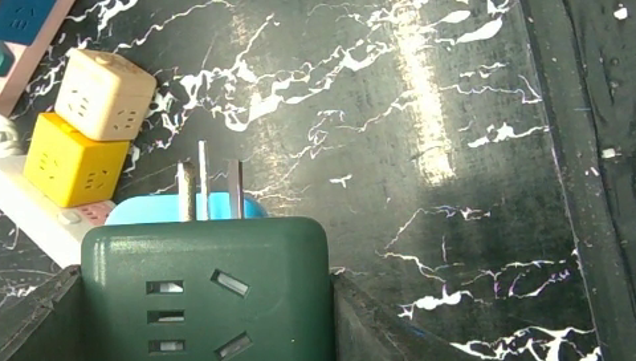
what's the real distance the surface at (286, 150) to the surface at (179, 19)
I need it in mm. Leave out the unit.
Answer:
149
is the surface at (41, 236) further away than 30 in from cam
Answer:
No
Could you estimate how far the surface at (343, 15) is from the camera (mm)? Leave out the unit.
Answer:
416
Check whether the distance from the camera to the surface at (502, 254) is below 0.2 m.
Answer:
No
